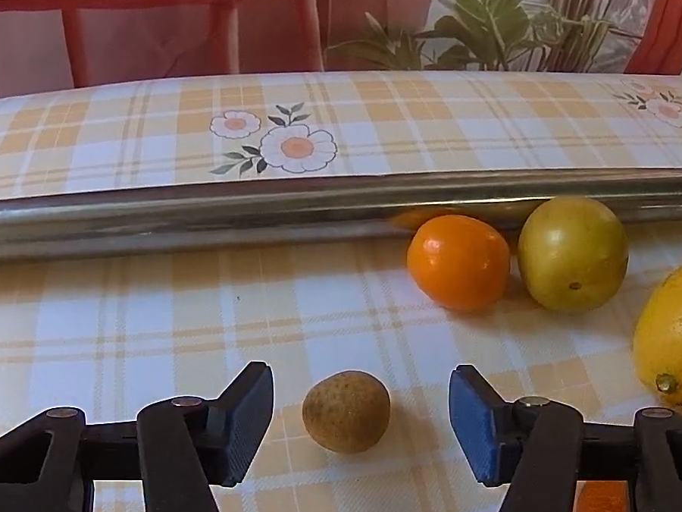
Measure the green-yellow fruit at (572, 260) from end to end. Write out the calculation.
Real size: about 4.5 cm
Opposite edges: (572, 197), (572, 312)
Apparent size = 312 - 197 = 115 px
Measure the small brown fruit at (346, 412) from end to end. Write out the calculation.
Real size: about 2.8 cm
Opposite edges: (301, 412), (389, 412)
Apparent size = 389 - 301 = 88 px
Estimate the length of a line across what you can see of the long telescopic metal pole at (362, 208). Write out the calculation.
Real size: about 2.5 cm
Opposite edges: (360, 176), (364, 238)
Apparent size = sqrt((364 - 360)^2 + (238 - 176)^2) = 62 px
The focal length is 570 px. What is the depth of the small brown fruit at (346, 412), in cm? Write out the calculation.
Depth = focal length * real size / apparent size = 570 * 2.8 / 88 = 18.1 cm
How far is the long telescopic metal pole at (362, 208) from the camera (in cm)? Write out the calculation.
Depth = focal length * real size / apparent size = 570 * 2.5 / 62 = 23.0 cm
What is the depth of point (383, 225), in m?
0.229
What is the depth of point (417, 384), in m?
0.198
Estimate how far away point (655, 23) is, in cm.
61.9
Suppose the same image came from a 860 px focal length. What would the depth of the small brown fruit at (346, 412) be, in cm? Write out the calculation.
Depth = focal length * real size / apparent size = 860 * 2.8 / 88 = 27.4 cm
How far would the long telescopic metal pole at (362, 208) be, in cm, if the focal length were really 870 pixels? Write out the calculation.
Depth = focal length * real size / apparent size = 870 * 2.5 / 62 = 35.1 cm
